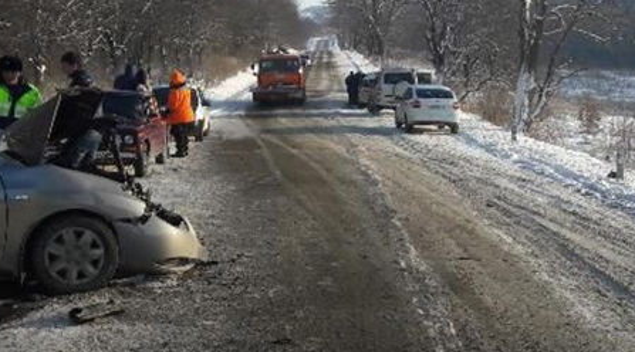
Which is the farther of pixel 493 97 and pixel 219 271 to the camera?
pixel 493 97

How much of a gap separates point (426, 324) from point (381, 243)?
2.99 metres

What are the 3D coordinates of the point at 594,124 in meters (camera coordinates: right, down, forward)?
(10.47, -1.96, 35.00)

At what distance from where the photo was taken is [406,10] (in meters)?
79.0

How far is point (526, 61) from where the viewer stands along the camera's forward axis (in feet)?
99.0

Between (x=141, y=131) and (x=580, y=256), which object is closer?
(x=580, y=256)

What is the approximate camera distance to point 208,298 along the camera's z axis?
7.15 m

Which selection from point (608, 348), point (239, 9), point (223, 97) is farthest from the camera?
point (239, 9)

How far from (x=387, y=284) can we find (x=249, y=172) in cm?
865

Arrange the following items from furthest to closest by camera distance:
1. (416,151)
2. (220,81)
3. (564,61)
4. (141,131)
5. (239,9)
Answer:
(239,9), (220,81), (564,61), (416,151), (141,131)

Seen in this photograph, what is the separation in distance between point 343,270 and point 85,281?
2274mm

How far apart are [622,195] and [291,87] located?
2588 cm

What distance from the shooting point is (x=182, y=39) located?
51.7 meters

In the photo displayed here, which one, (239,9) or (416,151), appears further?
(239,9)

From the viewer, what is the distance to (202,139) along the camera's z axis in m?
23.3

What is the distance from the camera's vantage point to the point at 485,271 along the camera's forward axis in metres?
8.28

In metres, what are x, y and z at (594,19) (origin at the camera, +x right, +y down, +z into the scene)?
(10.06, -5.70, 33.66)

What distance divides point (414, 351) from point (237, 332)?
1212mm

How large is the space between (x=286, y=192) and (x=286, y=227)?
10.0 feet

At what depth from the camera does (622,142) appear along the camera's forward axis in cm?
2606

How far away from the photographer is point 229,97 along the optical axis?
47.4 metres

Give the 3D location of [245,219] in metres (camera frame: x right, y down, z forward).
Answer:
(-0.86, 0.51, 11.03)

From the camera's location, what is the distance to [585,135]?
3269 centimetres
